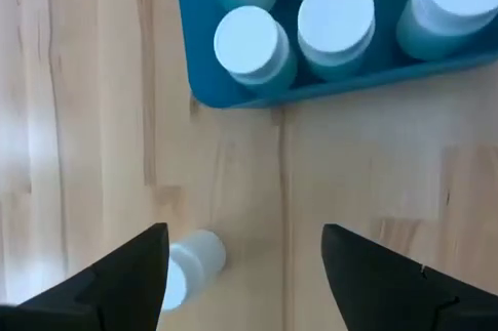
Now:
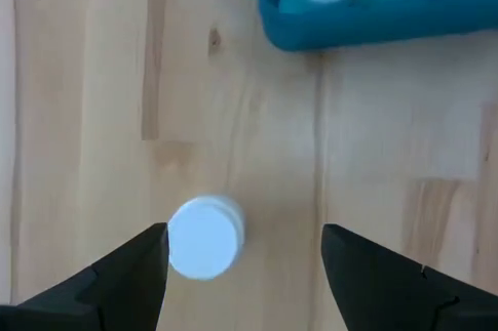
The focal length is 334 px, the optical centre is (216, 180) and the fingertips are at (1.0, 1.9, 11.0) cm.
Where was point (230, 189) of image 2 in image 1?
[213, 223]
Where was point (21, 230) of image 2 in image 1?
[68, 252]
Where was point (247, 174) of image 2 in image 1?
[226, 211]
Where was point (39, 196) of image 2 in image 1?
[78, 228]
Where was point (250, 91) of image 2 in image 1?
[225, 143]
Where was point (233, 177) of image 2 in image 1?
[215, 213]
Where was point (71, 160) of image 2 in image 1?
[97, 201]
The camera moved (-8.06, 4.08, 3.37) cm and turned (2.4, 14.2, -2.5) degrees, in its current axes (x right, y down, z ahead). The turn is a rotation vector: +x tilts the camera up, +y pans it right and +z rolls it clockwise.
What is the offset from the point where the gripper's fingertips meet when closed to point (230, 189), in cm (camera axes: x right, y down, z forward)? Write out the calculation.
Match in image 1: (213, 223)
Lens distortion: small
Corrected for the turn = (213, 223) rotated by (-2.4, -14.2, 2.5) degrees = (126, 237)
Parallax in x = 126 − 230 = -104 px
Pixels from centre = 126 − 216 = -90 px
Depth = (focal length × move right − pixels from centre × move ahead) ÷ parallax = (334 × (-8.06) − (-90) × 3.37) ÷ (-104) = (-2692.04 − (-303.3)) ÷ (-104) = -2388.74 ÷ (-104) = 23.0 cm
Right of the camera = (x − centre x) × depth ÷ focal length = (230 − 216) × 23.0 ÷ 334 = 1.0 cm
Down from the camera = (y − centre y) × depth ÷ focal length = (189 − 180) × 23.0 ÷ 334 = 0.6 cm
From the fingertips = (right, down, depth) − fingertips = (1.0, 0.6, 23.0) − (1.0, 1.9, 11.0) = (0.0, -1.3, 12.0) cm
Would closing now pinch that exact spot? no
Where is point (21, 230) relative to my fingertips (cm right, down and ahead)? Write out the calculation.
Match in image 1: (68, 252)
Lens distortion: small
Corrected for the turn = (68, 252) rotated by (-2.4, -14.2, 2.5) degrees = (-52, 270)
Parallax in x = -52 − 21 = -73 px
Pixels from centre = -52 − 216 = -268 px
Depth = (focal length × move right − pixels from centre × move ahead) ÷ parallax = (334 × (-8.06) − (-268) × 3.37) ÷ (-73) = (-2692.04 − (-903.16)) ÷ (-73) = -1788.88 ÷ (-73) = 24.5 cm
Right of the camera ≈ -14.5 cm
Down from the camera ≈ 3.7 cm
From the fingertips = (right, down, depth) − fingertips = (-14.5, 3.7, 24.5) − (1.0, 1.9, 11.0) = (-15.5, 1.8, 13.5) cm
Would closing now pinch that exact spot? no
